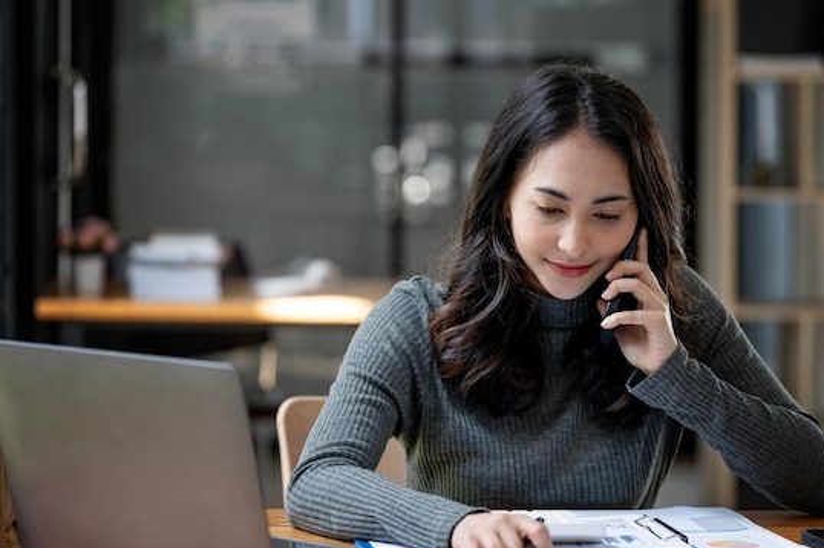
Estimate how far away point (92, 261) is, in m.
4.82
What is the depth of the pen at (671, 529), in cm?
214.6
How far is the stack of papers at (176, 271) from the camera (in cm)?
471.4
